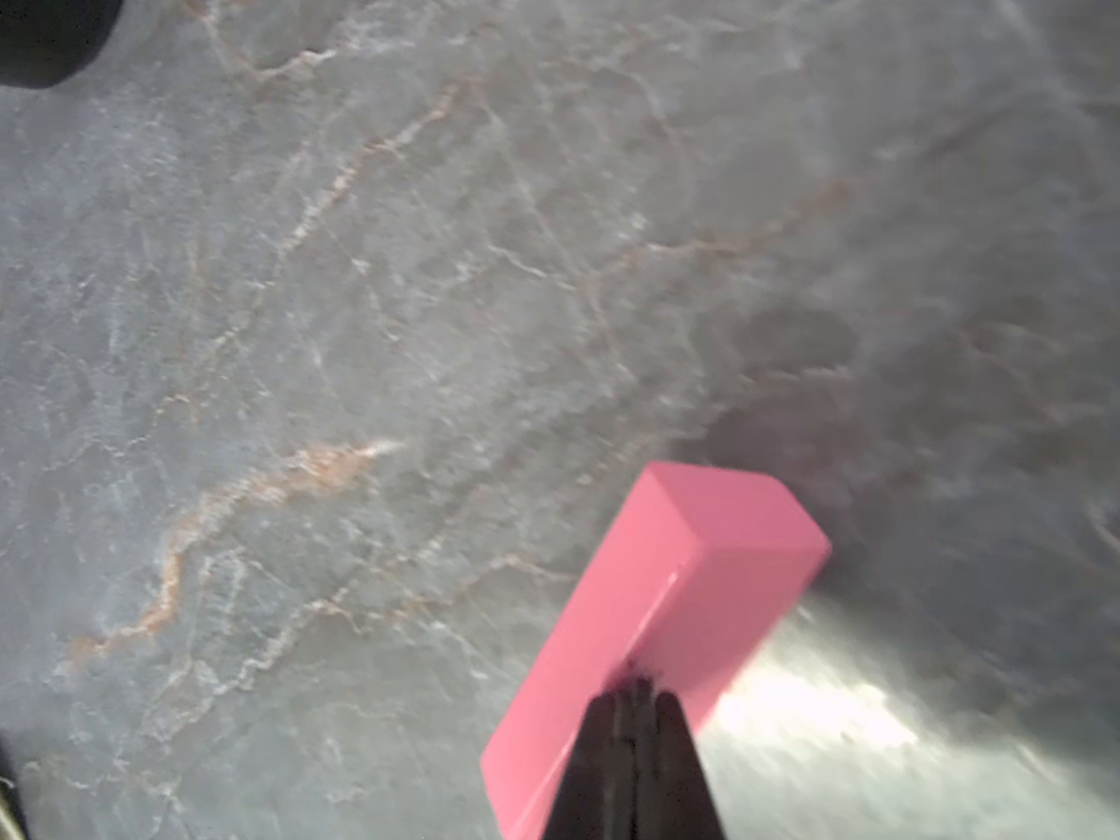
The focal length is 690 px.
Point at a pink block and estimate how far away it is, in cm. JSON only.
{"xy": [711, 555], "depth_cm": 8.8}
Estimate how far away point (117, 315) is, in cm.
18.7
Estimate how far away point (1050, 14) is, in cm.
8.9
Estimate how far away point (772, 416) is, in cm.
11.1
